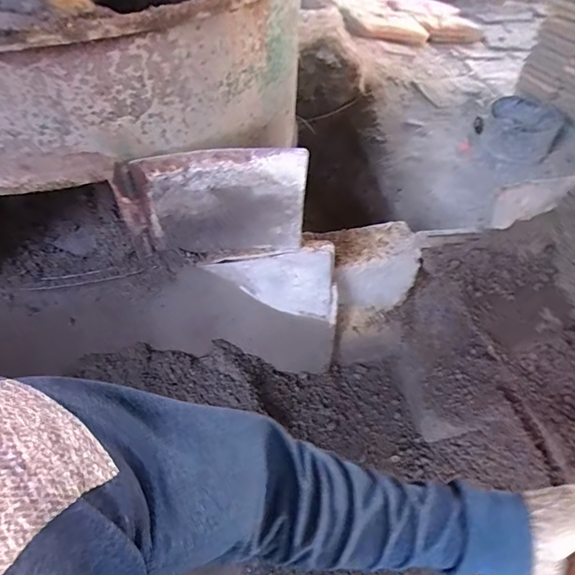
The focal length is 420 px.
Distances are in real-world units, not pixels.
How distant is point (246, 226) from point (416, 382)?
815mm

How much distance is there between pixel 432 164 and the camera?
1.944 metres

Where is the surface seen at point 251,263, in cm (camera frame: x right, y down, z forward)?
(-9.7, -6.5, 114.7)

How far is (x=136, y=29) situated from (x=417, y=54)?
2.220 metres

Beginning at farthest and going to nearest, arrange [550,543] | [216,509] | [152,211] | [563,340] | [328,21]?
[328,21], [152,211], [563,340], [550,543], [216,509]

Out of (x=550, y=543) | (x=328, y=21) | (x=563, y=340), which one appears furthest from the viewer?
(x=328, y=21)

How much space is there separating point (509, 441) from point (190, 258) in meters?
1.056

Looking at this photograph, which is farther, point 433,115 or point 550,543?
point 433,115

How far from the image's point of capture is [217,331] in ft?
4.141

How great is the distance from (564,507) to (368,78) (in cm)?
215.0

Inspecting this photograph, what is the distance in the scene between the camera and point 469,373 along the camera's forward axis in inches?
53.56

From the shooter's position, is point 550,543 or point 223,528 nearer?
point 223,528

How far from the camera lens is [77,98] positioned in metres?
0.734

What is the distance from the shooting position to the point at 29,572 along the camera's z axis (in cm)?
16.6

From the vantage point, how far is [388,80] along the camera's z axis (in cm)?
219.2

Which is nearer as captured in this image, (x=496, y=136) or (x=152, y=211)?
(x=152, y=211)

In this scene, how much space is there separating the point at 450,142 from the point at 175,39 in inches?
63.95

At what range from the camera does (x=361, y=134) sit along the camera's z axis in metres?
2.188

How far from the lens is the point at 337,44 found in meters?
2.026

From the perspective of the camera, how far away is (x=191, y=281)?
1144mm

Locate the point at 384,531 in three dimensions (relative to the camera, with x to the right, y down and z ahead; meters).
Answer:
(0.086, 0.217, 0.376)

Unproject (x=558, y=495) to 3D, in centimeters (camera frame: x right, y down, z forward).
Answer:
(24.0, 18.5, 37.5)

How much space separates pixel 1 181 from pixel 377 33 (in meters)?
2.392
